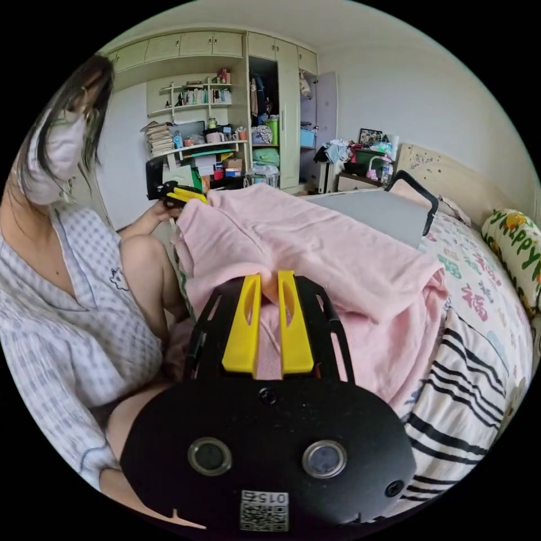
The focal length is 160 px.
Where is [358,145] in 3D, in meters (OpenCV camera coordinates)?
(1.105, -1.604, 1.423)

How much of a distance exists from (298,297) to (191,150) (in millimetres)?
2304

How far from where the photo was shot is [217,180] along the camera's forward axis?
6.680ft

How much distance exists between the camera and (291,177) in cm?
226.9

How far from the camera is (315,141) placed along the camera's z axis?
81.62 inches

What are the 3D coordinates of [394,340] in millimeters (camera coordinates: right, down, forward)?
(159, 87, 156)

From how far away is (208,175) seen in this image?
187.9cm

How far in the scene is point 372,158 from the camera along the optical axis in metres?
1.311

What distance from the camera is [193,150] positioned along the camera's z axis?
149.4cm

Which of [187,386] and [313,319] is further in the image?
[313,319]

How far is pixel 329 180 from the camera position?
182.2 centimetres

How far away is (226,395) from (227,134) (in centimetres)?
253.5

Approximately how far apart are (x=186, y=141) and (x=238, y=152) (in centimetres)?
72.3

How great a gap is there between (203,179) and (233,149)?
57.3cm

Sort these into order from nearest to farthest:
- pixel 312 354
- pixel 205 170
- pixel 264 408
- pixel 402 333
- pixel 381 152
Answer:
pixel 264 408 < pixel 312 354 < pixel 402 333 < pixel 381 152 < pixel 205 170

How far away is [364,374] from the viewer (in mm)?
127

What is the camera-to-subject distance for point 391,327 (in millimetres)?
171

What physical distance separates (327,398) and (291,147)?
2700 mm

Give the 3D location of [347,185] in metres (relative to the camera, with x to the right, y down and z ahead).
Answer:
(0.918, -1.035, 1.597)

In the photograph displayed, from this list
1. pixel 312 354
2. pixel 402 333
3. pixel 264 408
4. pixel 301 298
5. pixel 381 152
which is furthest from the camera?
pixel 381 152

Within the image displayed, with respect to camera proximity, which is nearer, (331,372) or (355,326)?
(331,372)

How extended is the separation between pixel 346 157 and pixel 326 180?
423mm

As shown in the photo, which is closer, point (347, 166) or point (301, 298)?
point (301, 298)
